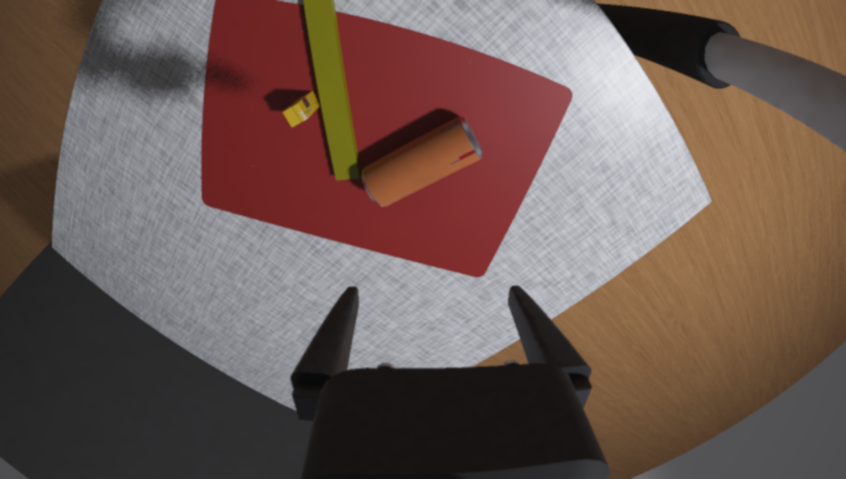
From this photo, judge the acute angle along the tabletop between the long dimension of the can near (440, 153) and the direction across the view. 30°
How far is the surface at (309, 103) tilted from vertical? 0°
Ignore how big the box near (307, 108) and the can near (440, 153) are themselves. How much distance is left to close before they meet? 88 mm
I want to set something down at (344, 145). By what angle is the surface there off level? 0°
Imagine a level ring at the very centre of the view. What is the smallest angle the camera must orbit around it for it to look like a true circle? 35°
